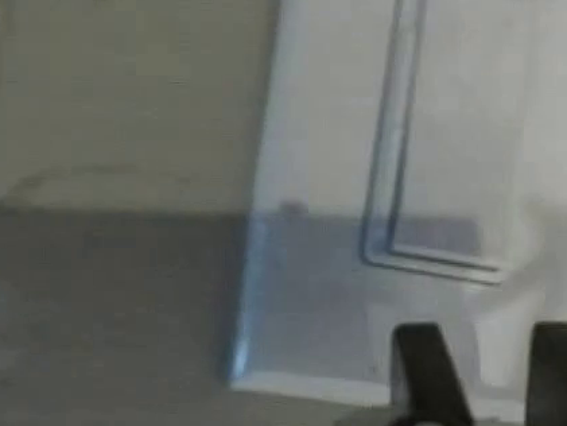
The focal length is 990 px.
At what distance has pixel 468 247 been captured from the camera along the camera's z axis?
0.674ft

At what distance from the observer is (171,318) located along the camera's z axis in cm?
18.9

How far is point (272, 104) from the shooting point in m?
0.195

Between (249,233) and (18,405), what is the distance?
5.4 centimetres

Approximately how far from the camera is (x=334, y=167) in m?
0.197

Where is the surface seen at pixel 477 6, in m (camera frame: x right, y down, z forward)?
(0.040, -0.043, 0.209)

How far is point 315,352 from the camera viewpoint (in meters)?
0.194

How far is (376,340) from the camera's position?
197 mm

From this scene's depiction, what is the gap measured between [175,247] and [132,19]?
0.043 metres

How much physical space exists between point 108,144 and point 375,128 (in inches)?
2.07

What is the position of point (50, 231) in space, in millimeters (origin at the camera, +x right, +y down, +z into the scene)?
(-43, 4, 183)

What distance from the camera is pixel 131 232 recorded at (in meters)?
0.187

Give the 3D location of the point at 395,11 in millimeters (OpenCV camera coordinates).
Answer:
(23, -40, 203)

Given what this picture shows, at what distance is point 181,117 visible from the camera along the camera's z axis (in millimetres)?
191

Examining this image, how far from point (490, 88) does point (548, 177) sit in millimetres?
24

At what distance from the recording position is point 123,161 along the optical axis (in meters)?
0.187

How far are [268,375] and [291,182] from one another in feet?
0.125
